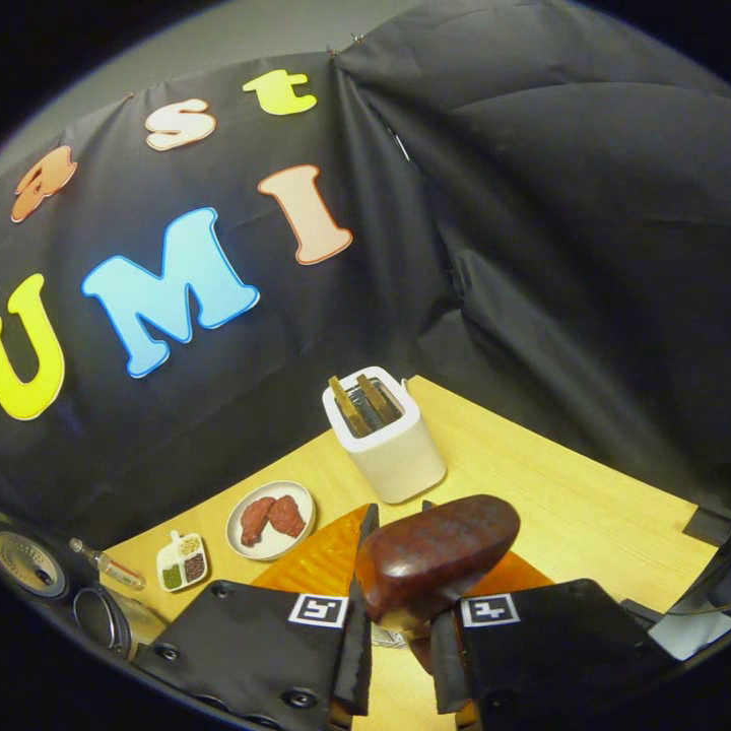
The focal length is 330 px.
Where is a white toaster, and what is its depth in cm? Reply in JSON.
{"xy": [389, 437], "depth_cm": 43.1}
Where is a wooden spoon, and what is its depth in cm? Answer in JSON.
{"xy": [440, 553], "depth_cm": 6.0}
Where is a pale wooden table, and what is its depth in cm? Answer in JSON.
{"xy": [582, 508], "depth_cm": 37.2}
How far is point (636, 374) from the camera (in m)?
0.654
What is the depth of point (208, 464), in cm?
68.5
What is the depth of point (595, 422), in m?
0.760
